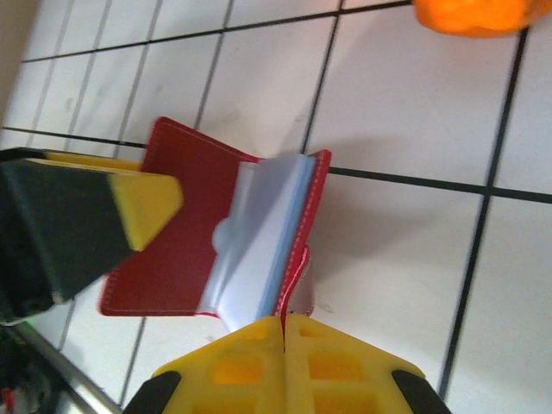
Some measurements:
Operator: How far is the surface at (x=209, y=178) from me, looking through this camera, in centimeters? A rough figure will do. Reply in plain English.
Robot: The camera sees the surface at (x=209, y=178) at a depth of 19 cm.
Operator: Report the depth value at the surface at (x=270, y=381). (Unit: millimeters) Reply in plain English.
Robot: From the viewpoint of this photo, the surface at (x=270, y=381) is 60 mm away.
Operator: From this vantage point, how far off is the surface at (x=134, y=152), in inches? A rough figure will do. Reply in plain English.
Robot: From the viewpoint of this photo, the surface at (x=134, y=152) is 12 in away.
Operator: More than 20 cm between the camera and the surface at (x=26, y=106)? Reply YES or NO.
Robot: YES
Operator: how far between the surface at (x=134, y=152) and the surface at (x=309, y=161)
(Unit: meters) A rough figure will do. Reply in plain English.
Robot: Going straight from the surface at (x=134, y=152) to the surface at (x=309, y=161) covers 0.21 m.
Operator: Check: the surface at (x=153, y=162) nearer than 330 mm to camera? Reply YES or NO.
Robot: YES
